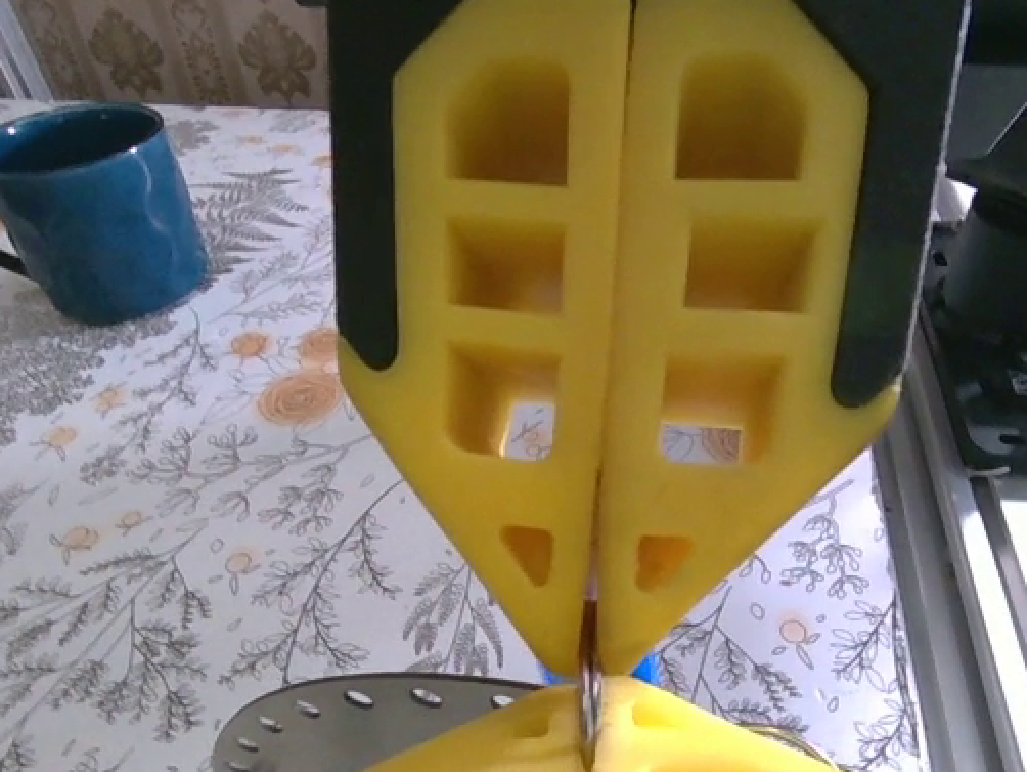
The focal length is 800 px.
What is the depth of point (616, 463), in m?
0.074
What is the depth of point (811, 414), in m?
0.071
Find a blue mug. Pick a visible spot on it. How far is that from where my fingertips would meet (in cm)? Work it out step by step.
Where the fingertips would meet: at (591, 723), depth: about 9.4 cm
Blue mug: at (84, 185), depth: about 36.0 cm
Ahead = object depth - fingertip depth = 36.0 - 9.4 = 26.6 cm
Right of the fingertips: about -22.6 cm
Down from the fingertips: about -14.7 cm
Straight-line distance = sqrt(ahead^2 + right^2 + down^2) = sqrt(26.6^2 + (-22.6)^2 + (-14.7)^2) = 37.9 cm
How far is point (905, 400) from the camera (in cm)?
36.2
